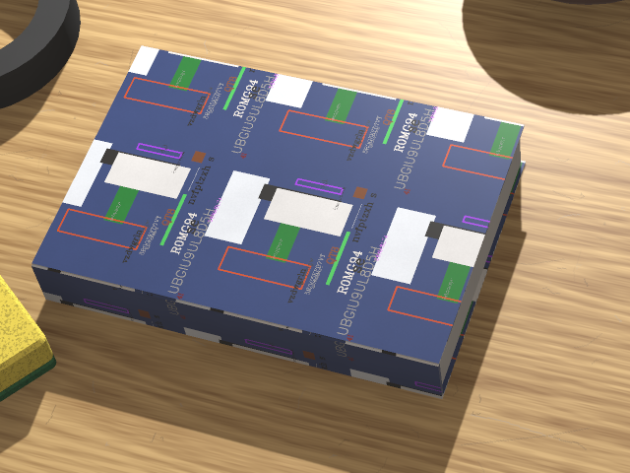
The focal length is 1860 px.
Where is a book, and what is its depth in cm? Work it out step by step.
Position in the image: (285, 218)
Opposite edges: (83, 161), (489, 263)
Size in pixels = √((489 − 83)² + (263 − 161)²) = 419 px
Real size ≈ 20.3 cm
Distance = focal length × real size / size in pixels = 1860 × 20.3 / 419 = 90.1 cm
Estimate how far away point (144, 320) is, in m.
0.883
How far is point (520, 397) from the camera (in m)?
0.841
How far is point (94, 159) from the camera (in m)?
0.906
